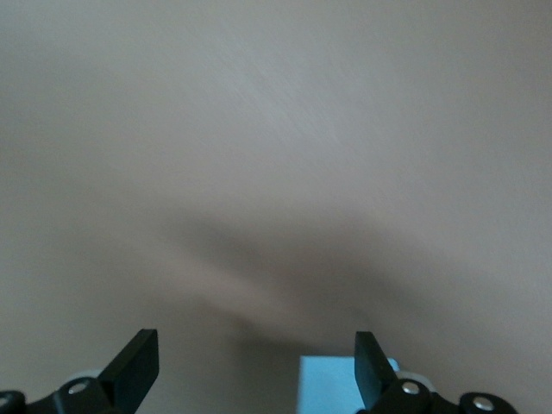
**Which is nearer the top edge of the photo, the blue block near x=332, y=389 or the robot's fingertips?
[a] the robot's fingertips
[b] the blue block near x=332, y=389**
[a]

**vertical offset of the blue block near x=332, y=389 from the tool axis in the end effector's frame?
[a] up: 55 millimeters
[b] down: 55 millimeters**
[b]

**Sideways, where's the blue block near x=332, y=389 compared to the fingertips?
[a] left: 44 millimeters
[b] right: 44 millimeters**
[b]

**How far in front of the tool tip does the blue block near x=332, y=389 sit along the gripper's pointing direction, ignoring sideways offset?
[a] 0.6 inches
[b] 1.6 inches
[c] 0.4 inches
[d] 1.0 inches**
[b]

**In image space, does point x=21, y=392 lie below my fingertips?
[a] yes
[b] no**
[a]

